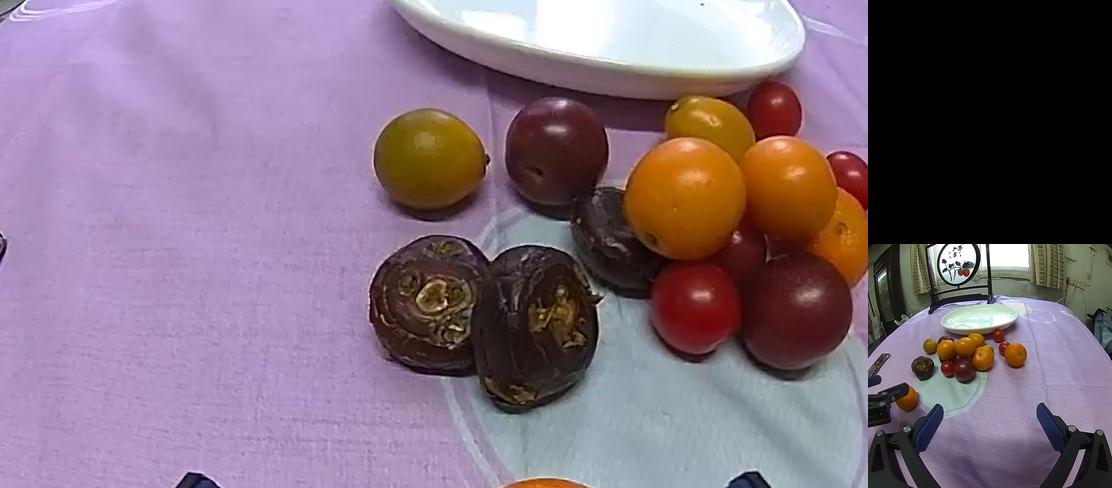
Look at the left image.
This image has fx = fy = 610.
the greenish-yellow citrus at [429, 159] grasp width: 1.6 inches.
farther item, the oval white ceramic plate at [688, 53] vs the table at [186, 176]: The oval white ceramic plate.
